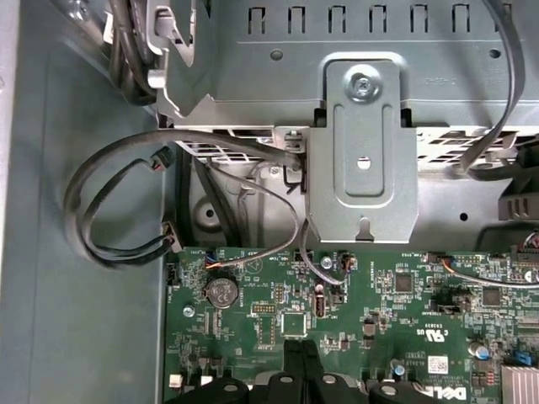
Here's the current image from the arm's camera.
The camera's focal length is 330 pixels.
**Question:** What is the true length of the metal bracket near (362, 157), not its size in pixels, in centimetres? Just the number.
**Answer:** 8.2

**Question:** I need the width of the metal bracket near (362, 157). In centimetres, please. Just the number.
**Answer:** 4.9

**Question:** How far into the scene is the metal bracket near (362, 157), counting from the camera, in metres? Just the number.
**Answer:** 0.150

